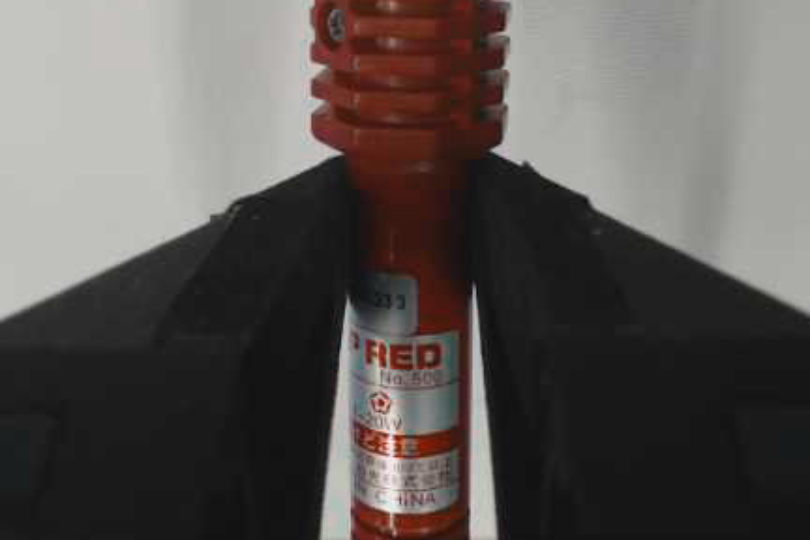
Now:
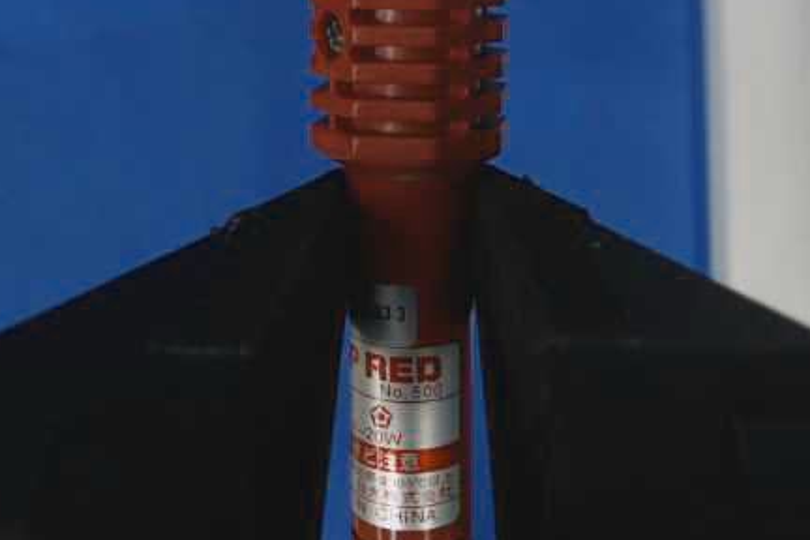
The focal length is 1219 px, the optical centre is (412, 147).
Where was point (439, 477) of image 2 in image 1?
moved
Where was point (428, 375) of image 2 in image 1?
moved
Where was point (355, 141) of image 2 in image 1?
moved
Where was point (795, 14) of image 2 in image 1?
out of view
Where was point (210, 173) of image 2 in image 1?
out of view
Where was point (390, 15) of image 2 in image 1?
moved
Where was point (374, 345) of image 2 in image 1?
moved
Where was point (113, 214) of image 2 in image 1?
out of view
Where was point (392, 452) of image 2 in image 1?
moved
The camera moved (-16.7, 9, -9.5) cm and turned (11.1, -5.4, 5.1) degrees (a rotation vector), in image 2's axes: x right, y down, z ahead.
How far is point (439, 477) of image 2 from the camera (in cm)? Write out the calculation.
Same point in image 1: it moved, so can't triangulate
Depth ≈ 15.4 cm
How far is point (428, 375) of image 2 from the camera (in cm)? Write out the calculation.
Same point in image 1: it moved, so can't triangulate
Depth ≈ 15.3 cm
